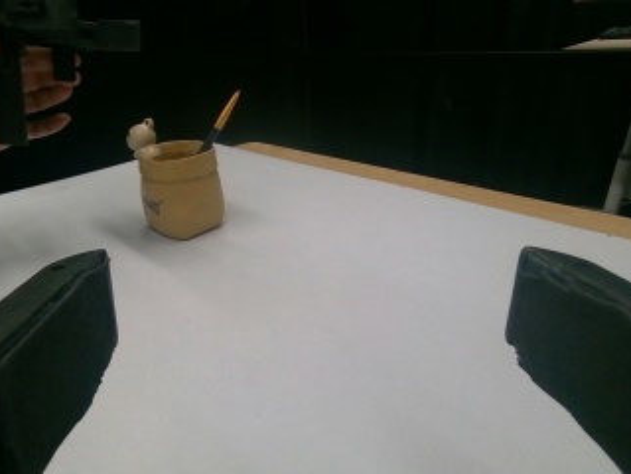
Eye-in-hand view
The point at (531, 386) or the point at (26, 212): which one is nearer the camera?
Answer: The point at (531, 386) is in front.
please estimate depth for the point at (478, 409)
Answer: I'd estimate 218 millimeters.
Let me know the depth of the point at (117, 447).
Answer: 195 millimeters or so.
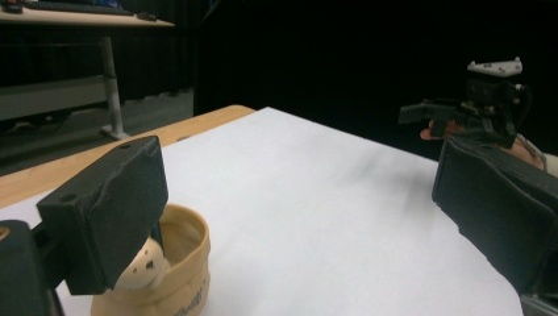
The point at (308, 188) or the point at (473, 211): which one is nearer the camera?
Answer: The point at (473, 211) is in front.
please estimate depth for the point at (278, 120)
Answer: I'd estimate 660 millimeters.
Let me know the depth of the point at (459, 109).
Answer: 409 millimeters or so.
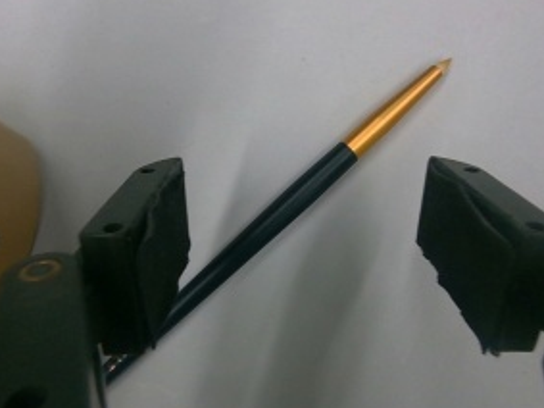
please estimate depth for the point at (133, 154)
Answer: I'd estimate 128 millimeters.
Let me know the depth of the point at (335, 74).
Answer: 128 millimeters or so.
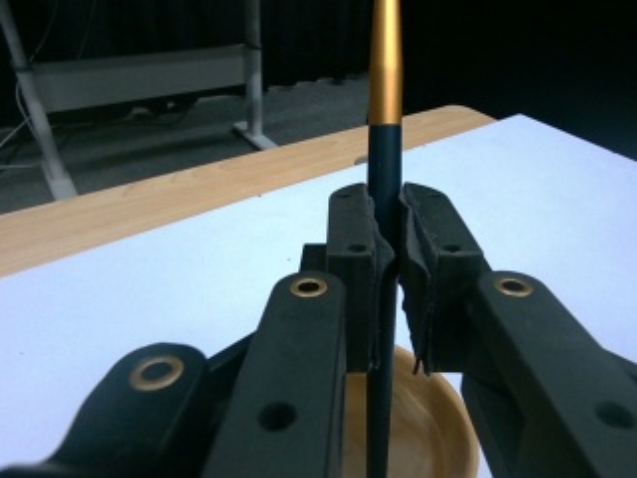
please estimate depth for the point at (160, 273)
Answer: I'd estimate 273 millimeters.
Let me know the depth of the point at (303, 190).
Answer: 364 millimeters or so.
